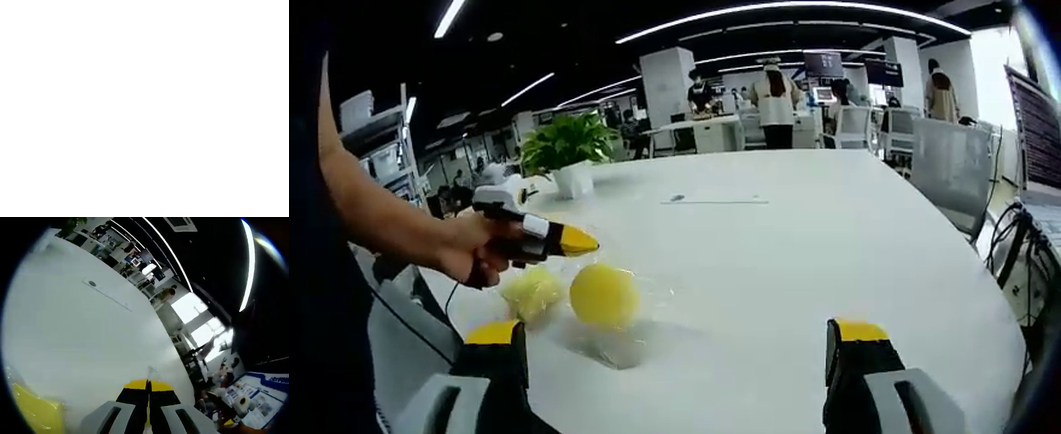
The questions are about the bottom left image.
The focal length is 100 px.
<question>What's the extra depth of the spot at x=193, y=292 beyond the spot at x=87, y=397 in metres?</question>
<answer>About 4.794 m</answer>
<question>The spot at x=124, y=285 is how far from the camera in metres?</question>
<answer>About 0.641 m</answer>
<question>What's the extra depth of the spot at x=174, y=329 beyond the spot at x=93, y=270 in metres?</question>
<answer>About 1.118 m</answer>
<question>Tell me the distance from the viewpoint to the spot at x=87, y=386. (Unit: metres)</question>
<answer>About 0.122 m</answer>
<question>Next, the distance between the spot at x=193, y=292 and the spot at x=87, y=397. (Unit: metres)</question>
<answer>About 6.093 m</answer>
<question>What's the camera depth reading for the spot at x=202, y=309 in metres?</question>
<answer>About 4.457 m</answer>
